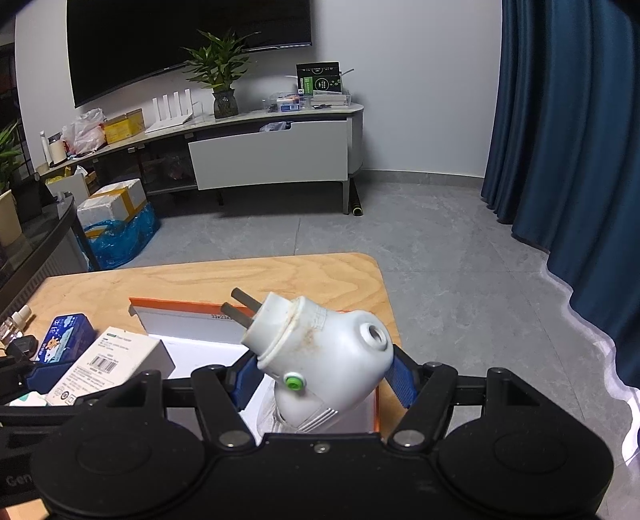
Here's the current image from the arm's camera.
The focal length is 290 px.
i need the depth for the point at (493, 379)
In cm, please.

Approximately 7.9 cm.

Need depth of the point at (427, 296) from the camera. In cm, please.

Approximately 85.0 cm.

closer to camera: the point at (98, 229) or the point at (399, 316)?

The point at (399, 316).

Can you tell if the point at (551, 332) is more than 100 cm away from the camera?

No.

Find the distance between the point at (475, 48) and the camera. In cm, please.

Approximately 95.0 cm.

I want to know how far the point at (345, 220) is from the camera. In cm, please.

Approximately 120.9 cm.

